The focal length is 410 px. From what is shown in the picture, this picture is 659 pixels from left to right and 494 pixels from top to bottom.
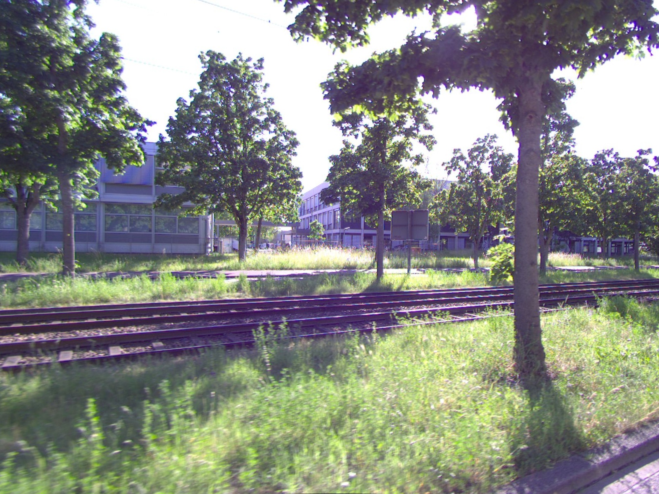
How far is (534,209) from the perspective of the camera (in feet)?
15.4

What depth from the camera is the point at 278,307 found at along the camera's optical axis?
34.2 feet

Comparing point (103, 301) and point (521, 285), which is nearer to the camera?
point (521, 285)

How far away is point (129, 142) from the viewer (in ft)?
41.0

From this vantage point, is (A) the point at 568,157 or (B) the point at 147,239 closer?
(A) the point at 568,157

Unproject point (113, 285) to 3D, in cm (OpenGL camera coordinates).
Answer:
(-608, -106, -1156)

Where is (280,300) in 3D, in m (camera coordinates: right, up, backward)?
(-1.44, -1.52, -12.05)

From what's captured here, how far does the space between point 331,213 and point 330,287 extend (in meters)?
56.1

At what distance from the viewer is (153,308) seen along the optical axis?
33.7ft

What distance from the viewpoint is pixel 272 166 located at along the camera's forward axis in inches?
1004

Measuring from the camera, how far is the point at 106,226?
35.3 metres

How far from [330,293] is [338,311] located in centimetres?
364

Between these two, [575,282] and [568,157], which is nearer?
[575,282]

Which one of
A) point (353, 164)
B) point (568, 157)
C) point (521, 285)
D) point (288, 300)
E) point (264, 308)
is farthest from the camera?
point (568, 157)

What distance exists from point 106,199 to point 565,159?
34.3 m

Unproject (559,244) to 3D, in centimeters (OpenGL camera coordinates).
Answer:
(3687, 31, -6411)

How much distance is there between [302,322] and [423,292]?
717 centimetres

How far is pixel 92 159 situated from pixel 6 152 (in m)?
2.12

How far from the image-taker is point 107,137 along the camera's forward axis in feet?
38.1

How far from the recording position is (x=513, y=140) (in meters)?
5.25

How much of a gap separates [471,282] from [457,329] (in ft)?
39.8

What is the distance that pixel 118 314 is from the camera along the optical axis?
9.80 meters

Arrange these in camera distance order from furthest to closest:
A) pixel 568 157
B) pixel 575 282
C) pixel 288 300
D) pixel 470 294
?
1. pixel 568 157
2. pixel 575 282
3. pixel 470 294
4. pixel 288 300
